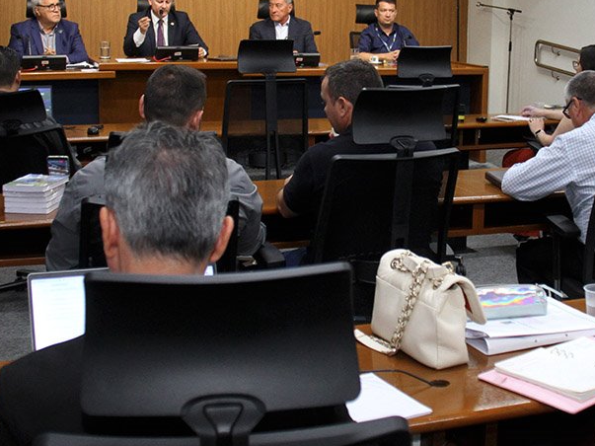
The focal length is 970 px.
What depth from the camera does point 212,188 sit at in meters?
1.38

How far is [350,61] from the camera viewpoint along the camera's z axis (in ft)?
12.2

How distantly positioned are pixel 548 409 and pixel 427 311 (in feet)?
1.03

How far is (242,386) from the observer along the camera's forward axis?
1050 mm

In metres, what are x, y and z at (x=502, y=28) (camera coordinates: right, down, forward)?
(2.36, -2.25, 10.93)

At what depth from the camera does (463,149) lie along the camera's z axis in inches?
238

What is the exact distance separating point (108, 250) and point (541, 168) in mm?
2628

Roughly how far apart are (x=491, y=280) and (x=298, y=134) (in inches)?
66.6

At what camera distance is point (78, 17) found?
34.0 feet

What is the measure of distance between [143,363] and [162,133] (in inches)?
20.2

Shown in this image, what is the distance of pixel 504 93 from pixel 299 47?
3.50 metres

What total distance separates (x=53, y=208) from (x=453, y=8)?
864 centimetres

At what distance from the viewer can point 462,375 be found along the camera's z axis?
6.52 feet

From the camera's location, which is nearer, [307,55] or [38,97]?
[38,97]

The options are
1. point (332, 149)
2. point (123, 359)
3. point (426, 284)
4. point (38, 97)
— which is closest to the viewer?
point (123, 359)

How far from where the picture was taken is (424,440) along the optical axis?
1905 millimetres

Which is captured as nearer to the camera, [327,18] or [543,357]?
[543,357]

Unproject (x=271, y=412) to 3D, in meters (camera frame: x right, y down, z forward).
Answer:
(-0.03, 0.22, 1.14)

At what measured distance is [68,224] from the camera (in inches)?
121

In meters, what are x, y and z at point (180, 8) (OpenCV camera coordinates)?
(-1.27, -2.33, 10.58)

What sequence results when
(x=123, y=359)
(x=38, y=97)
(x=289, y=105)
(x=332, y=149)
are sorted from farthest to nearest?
(x=289, y=105) → (x=38, y=97) → (x=332, y=149) → (x=123, y=359)

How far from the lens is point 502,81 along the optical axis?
1101cm

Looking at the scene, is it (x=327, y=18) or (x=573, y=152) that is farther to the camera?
(x=327, y=18)
